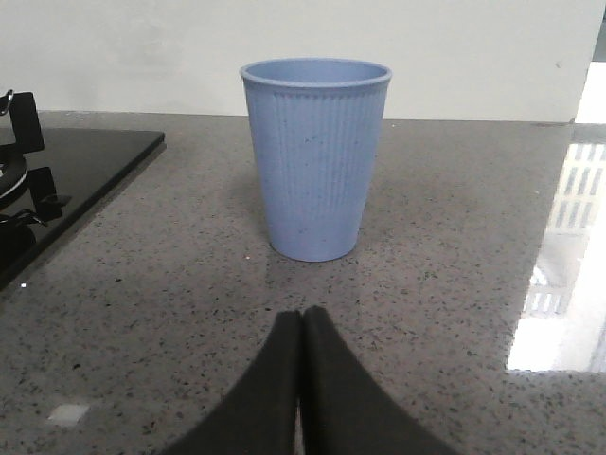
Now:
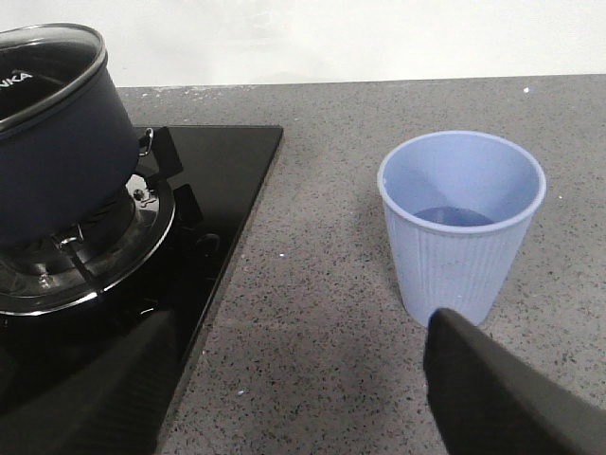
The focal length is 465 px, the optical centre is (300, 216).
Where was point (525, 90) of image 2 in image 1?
[392, 126]
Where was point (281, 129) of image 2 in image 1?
[162, 134]
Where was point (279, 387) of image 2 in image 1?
[115, 308]
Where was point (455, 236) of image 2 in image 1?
[308, 93]
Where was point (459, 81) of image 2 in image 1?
hidden
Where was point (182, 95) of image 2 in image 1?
[62, 115]
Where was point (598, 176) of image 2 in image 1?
[453, 171]
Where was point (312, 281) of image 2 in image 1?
[174, 230]
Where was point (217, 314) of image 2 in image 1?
[52, 255]
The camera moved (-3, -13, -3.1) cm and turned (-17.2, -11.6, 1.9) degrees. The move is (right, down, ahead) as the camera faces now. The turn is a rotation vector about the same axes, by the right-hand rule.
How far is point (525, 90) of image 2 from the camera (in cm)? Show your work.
Same point in image 1: (392, 126)
Lens distortion: small
With the camera's turn undone = (392, 126) rotated by (17.2, 11.6, -1.9) degrees = (508, -51)
Parallax in y = -51 − 90 = -141 px
Pixels from centre = -51 − 216 = -267 px
Depth = (focal length × move down − pixels from centre × move ahead) / parallax = (465 × (-13) − (-267) × (-3.1)) / (-141) = (-6045 − 827.7) / (-141) = -6872.7 / (-141) = 48.7 cm
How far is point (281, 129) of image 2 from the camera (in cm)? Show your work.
Same point in image 1: (162, 134)
Lens distortion: small
With the camera's turn undone = (162, 134) rotated by (17.2, 11.6, -1.9) degrees = (247, -13)
Parallax in y = -13 − 129 = -142 px
Pixels from centre = -13 − 216 = -229 px
Depth = (focal length × move down − pixels from centre × move ahead) / parallax = (465 × (-13) − (-229) × (-3.1)) / (-142) = (-6045 − 709.9) / (-142) = -6754.9 / (-142) = 47.6 cm
